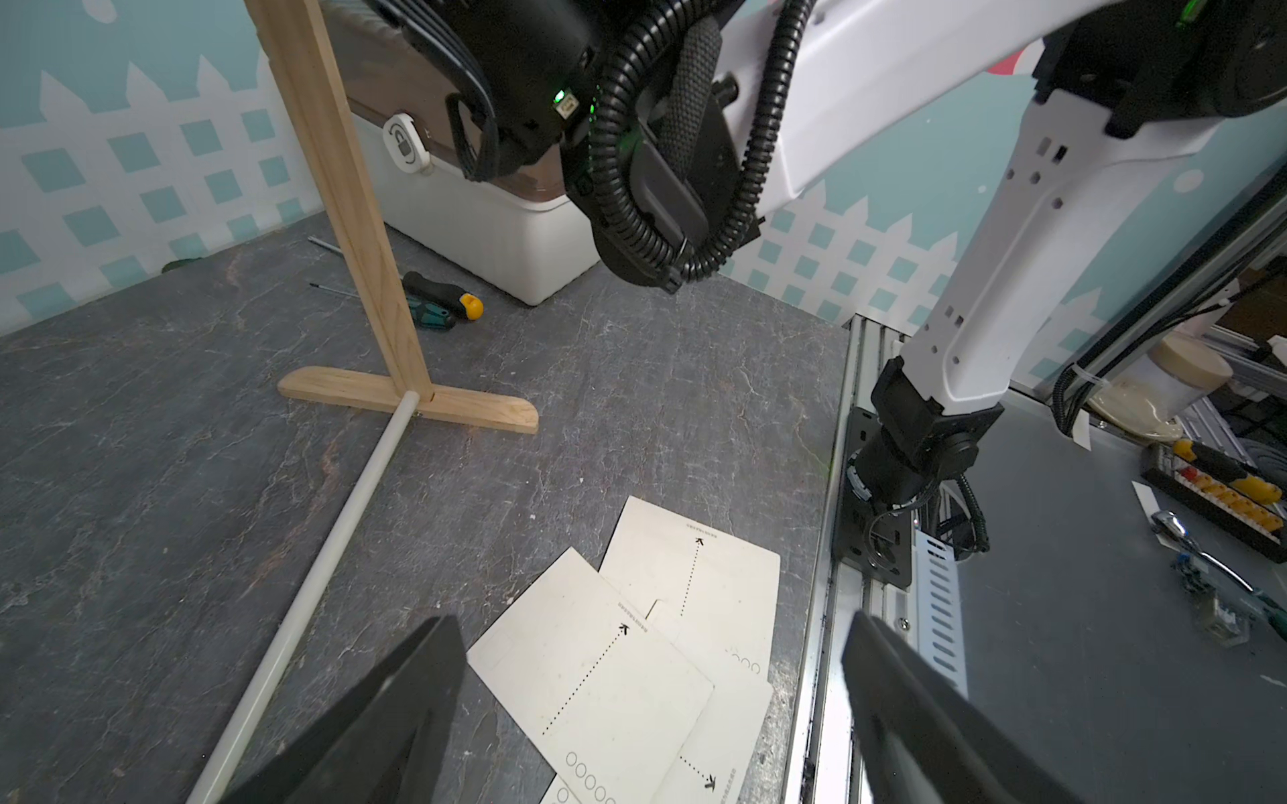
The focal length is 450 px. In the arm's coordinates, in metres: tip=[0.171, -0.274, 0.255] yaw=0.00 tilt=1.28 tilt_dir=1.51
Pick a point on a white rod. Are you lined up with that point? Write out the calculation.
White rod: at (216, 774)
Where the gripper would land if lowered straight down: (568, 800)
Gap right in the image ≈ -0.183 m
Gap up in the image ≈ 0.005 m
Image right, in the arm's axes = (cos(yaw), sin(yaw)) = (cos(0.00), sin(0.00)) = (1.000, 0.000)
Image up, in the arm's axes = (-sin(yaw), cos(yaw)) = (0.000, 1.000)
Move = gap right × image right + gap up × image up = -0.183 × (1.000, 0.000) + 0.005 × (0.000, 1.000) = (-0.183, 0.005) m
Goal = tip + move = (0.171, -0.274) + (-0.183, 0.005) = (-0.012, -0.269) m
Length of the move = √((-0.183)² + 0.005²) = 0.183 m
Lined up (within 0.02 m)? 0.183 ≥ 0.02, so no
